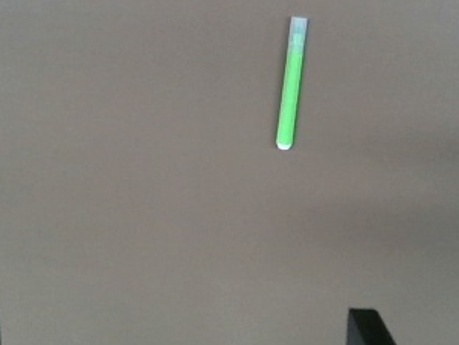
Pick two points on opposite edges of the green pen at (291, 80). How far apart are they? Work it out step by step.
Real size ≈ 13.3 cm
Endpoints: (283, 150), (299, 16)
Apparent size = √((299 - 283)² + (150 - 16)²) = 135 px
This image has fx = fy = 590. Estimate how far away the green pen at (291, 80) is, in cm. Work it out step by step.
Distance = focal length × real size / apparent size = 590 × 13.3 / 135 = 58.1 cm
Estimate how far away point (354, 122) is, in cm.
59.4
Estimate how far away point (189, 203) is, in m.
0.619
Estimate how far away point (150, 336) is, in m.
0.655
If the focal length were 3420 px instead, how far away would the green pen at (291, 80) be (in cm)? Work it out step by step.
Distance = focal length × real size / apparent size = 3420 × 13.3 / 135 = 336.9 cm
